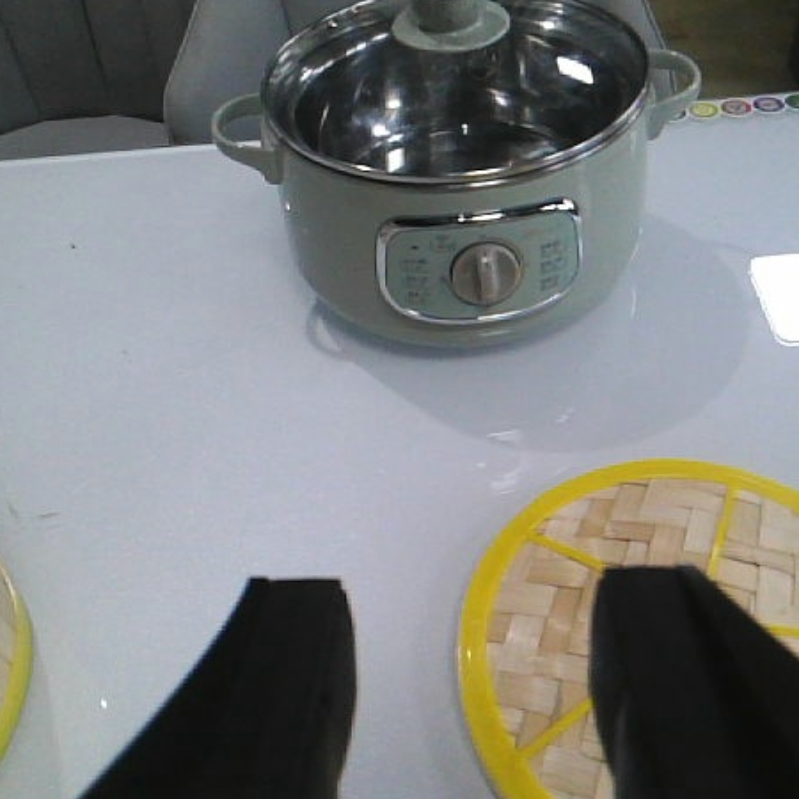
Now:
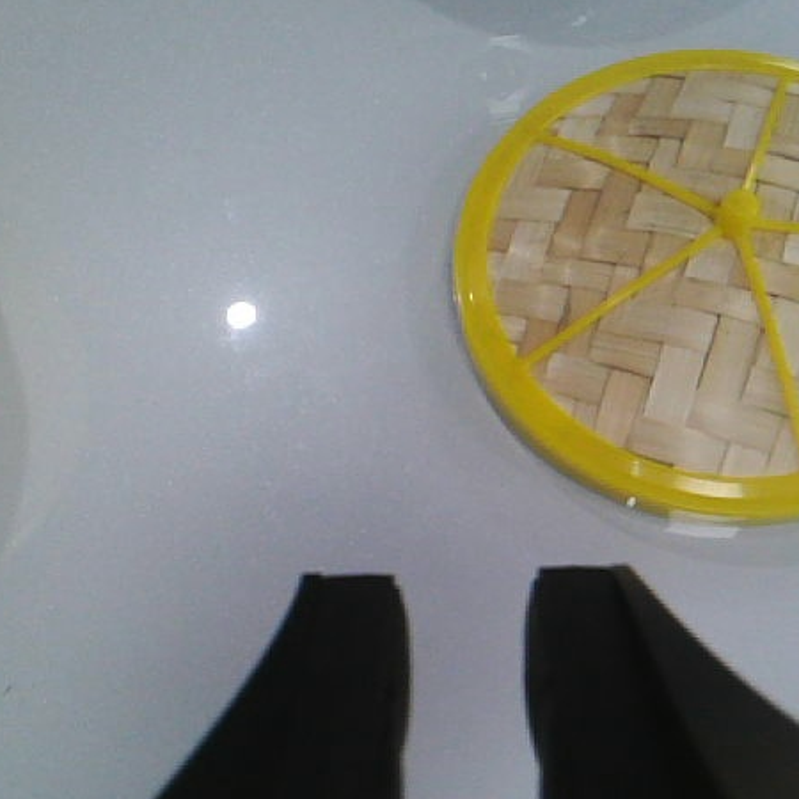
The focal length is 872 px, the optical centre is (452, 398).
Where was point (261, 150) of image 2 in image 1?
[291, 545]
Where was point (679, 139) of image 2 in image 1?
[646, 542]
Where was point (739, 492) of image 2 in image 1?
out of view
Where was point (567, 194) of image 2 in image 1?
[553, 591]
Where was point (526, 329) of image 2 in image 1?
[523, 720]
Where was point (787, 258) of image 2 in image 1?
hidden
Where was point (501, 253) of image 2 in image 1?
[499, 644]
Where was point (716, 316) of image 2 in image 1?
hidden
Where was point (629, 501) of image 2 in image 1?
out of view
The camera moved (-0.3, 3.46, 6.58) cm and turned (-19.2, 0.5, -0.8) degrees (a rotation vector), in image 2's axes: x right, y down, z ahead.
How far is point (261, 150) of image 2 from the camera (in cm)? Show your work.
In image 1: (291, 545)
Lens distortion: small
Corrected for the turn = (291, 545) rotated by (19.2, -0.5, 0.8) degrees = (283, 248)
Parallax in y = 248 − 150 = 98 px
Pixels from centre = 248 − 398 = -150 px
Depth = (focal length × move down − pixels from centre × move ahead) ÷ parallax = (872 × 3.46 − (-150) × 6.58) ÷ 98 = (3017.12 − (-987)) ÷ 98 = 4004.12 ÷ 98 = 40.9 cm
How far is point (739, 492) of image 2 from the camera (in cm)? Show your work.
In image 1: out of view, so can't triangulate
Depth ≈ 32.0 cm
